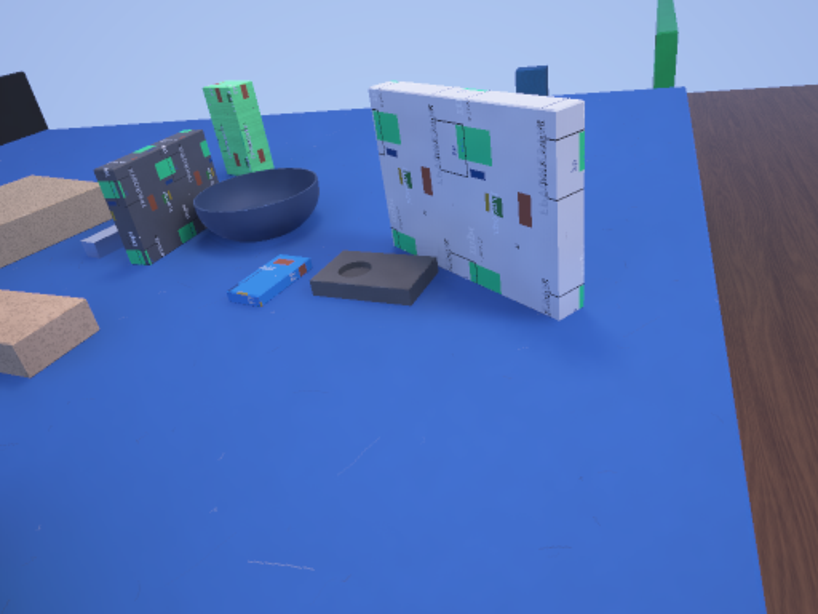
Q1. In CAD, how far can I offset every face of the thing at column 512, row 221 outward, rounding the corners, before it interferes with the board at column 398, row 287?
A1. 0.4 centimeters

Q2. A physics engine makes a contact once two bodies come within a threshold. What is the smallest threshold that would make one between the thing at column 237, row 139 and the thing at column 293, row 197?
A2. 9.6 centimeters

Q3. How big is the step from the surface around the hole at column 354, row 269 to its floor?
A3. 0.4 centimeters

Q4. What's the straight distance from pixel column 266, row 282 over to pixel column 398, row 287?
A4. 8.9 centimeters

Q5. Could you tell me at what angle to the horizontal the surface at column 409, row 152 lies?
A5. 90°

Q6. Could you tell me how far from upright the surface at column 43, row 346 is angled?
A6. 0°

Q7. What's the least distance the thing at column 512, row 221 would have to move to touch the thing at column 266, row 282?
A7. 5.7 centimeters

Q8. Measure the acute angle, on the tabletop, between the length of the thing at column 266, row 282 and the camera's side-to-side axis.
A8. 61°

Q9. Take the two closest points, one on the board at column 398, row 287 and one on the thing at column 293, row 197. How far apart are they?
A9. 6.9 centimeters

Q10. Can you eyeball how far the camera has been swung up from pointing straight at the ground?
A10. 60°

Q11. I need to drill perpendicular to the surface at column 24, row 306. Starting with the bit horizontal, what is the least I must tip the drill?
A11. 90°

